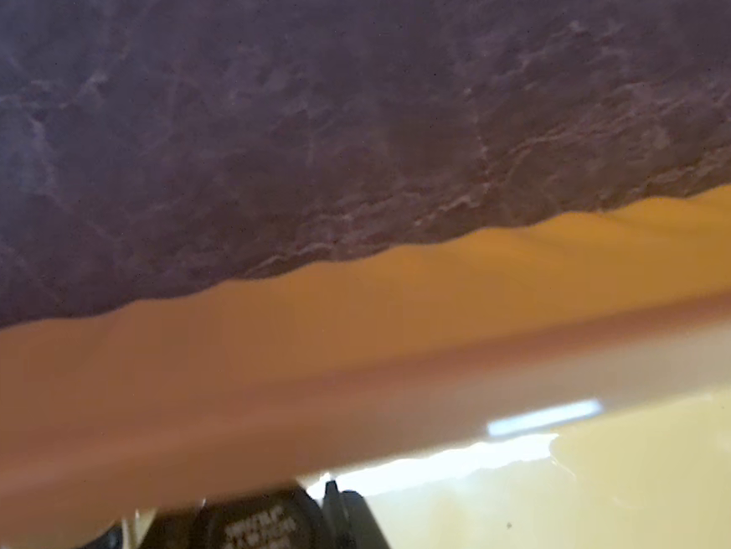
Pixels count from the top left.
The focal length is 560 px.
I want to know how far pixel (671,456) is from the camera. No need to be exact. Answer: Its depth is about 14 centimetres.
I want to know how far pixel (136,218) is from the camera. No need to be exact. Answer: Its depth is about 10 centimetres.
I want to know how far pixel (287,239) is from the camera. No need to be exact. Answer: Its depth is about 11 centimetres.
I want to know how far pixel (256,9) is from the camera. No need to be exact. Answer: Its depth is about 9 centimetres.
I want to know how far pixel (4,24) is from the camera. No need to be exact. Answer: Its depth is about 8 centimetres.
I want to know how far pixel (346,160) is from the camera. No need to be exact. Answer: Its depth is about 10 centimetres.
